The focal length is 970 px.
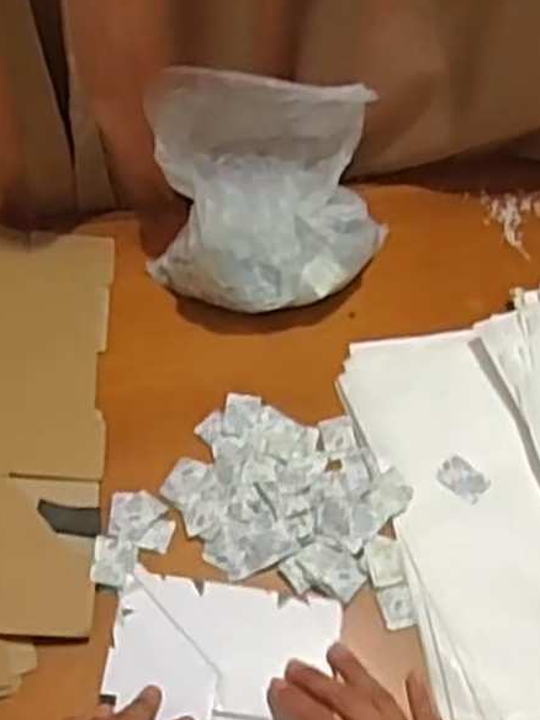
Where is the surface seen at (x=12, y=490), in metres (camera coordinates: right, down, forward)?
(-0.209, 0.106, 0.774)

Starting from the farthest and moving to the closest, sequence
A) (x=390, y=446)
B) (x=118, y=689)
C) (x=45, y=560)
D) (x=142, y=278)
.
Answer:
(x=142, y=278)
(x=390, y=446)
(x=45, y=560)
(x=118, y=689)

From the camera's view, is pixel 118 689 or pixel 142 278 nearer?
pixel 118 689

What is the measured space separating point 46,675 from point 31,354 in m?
0.28

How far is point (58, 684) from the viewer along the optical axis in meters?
0.72

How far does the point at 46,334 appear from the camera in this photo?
86.4cm

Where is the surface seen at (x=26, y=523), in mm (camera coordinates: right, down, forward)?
(-196, 131, 763)

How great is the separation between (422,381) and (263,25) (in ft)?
1.08

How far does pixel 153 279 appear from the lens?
3.059 feet

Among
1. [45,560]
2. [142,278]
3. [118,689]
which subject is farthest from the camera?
[142,278]

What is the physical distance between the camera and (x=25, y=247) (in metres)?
0.92

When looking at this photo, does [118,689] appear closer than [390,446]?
Yes

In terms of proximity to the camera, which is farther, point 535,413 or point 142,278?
point 142,278

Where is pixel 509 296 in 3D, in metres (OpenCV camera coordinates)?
(0.225, -0.058, 0.928)

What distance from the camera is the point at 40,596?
734 millimetres

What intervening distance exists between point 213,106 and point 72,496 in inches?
13.73

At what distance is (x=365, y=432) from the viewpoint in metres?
0.84

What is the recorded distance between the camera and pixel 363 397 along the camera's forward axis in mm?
859

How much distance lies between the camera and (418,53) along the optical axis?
2.890ft

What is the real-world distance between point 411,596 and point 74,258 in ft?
1.46

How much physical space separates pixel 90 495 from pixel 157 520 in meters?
0.06

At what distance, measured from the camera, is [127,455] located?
821 millimetres

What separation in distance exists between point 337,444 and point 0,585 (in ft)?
1.00
